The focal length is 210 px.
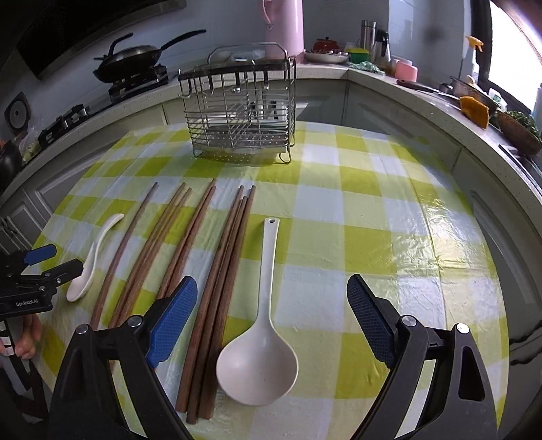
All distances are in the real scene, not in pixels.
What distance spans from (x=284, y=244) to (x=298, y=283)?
4.3 cm

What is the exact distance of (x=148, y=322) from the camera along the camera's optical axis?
0.07 metres

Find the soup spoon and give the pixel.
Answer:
(91,257)

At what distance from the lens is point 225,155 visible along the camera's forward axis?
1.055 feet

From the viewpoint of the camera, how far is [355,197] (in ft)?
0.81

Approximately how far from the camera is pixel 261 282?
0.17 metres

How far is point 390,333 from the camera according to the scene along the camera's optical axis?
6.6 cm

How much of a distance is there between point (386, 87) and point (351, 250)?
18.92 inches

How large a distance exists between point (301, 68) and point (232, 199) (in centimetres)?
49.8

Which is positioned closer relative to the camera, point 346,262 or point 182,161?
point 346,262

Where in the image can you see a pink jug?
(286,24)

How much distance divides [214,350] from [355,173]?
0.919 ft

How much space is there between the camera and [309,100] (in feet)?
1.97

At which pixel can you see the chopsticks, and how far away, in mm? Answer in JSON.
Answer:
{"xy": [216, 267], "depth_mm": 187}

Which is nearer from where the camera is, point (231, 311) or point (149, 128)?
point (231, 311)

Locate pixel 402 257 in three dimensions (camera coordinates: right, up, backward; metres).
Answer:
(0.137, -0.036, -0.189)

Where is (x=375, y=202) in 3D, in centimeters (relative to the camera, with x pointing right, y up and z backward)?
(13.1, 2.7, -24.2)

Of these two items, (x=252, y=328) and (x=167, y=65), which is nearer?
(x=252, y=328)

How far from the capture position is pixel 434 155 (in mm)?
334

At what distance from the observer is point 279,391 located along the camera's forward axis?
10.1cm

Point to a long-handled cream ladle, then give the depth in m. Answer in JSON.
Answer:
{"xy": [258, 342], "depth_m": 0.138}

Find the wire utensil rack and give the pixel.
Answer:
[238, 112]
